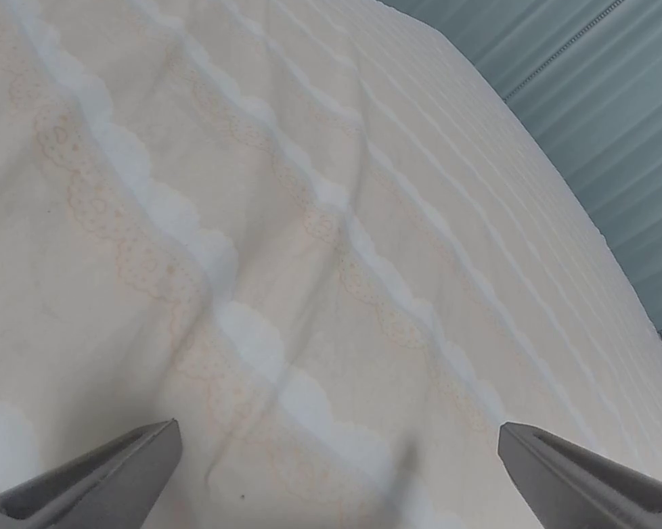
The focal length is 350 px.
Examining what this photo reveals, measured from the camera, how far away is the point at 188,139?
5.03 inches

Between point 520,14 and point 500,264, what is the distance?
1398 mm

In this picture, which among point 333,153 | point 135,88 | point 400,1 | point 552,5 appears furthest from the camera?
point 400,1

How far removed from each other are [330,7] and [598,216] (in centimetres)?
142.4

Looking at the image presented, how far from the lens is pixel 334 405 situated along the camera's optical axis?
0.374 ft

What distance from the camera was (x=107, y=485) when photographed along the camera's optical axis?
5.6 cm

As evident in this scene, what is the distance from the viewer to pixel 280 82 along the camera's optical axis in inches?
7.58

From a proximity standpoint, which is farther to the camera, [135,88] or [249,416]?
[135,88]

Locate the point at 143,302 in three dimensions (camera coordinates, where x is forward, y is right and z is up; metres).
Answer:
(0.092, -0.053, -0.011)

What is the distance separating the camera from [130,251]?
0.309ft

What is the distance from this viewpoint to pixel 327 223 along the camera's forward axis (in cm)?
15.4

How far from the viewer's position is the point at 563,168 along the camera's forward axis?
1246 millimetres

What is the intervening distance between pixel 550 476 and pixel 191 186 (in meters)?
0.137

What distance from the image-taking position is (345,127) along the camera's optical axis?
0.211 meters

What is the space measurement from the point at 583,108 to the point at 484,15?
0.539 meters

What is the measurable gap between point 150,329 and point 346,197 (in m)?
0.113

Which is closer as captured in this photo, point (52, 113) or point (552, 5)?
point (52, 113)

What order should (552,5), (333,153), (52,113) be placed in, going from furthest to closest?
(552,5) > (333,153) > (52,113)

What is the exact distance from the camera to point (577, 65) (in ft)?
3.429

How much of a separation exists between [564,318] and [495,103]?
76.3cm

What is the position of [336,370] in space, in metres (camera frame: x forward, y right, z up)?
(0.121, 0.002, -0.037)

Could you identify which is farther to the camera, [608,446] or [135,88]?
[608,446]

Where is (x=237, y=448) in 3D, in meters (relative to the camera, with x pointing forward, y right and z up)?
(0.089, -0.026, -0.051)
